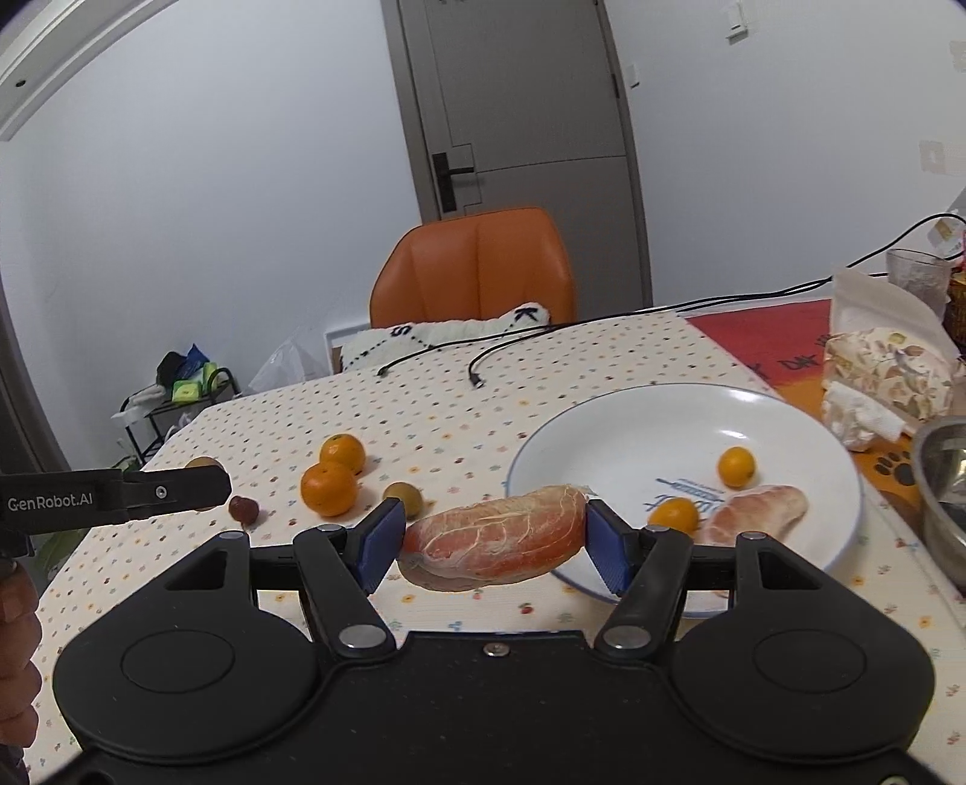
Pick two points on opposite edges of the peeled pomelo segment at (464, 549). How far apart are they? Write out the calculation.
Actual span ≈ 5.5 cm
Endpoints: (399, 565), (585, 522)
Apparent span = sqrt((585 - 399)^2 + (565 - 522)^2) = 191 px
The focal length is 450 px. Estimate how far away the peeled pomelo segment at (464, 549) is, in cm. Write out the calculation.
Depth = focal length * actual span / apparent span = 450 * 5.5 / 191 = 13.0 cm
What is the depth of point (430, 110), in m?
1.466
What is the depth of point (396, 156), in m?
1.543
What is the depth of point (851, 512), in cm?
17.0
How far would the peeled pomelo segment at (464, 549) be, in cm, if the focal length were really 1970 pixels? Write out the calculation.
Depth = focal length * actual span / apparent span = 1970 * 5.5 / 191 = 56.7 cm
